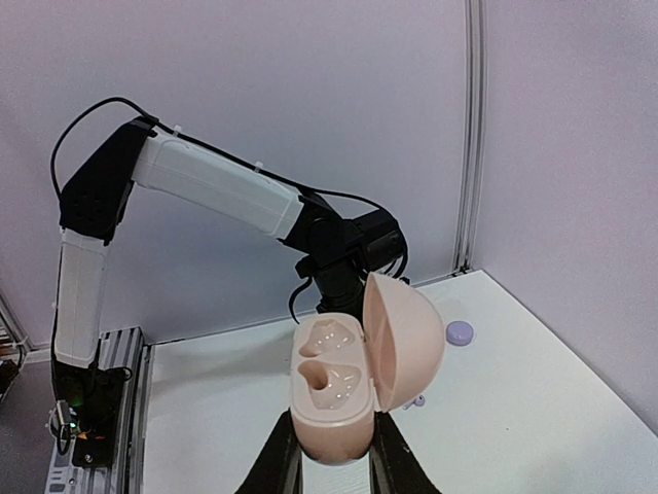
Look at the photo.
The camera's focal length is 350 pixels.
**Camera-to-pixel [519, 274] range (millimetres)?**
roughly 617 millimetres

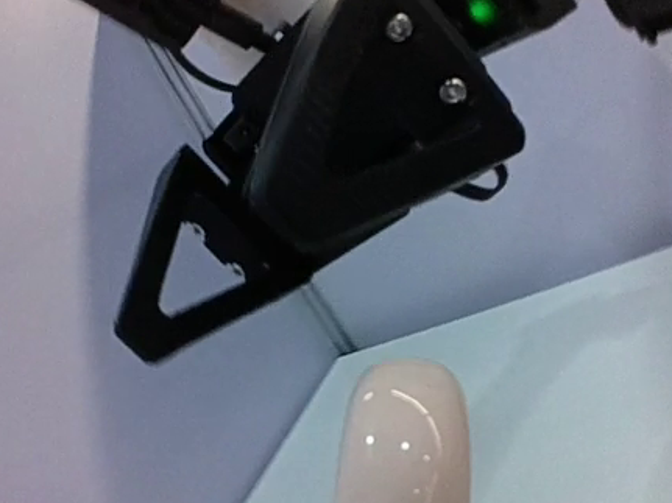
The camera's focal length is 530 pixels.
**Camera-to-pixel [272, 360] range (millimetres)?**
roughly 916 millimetres

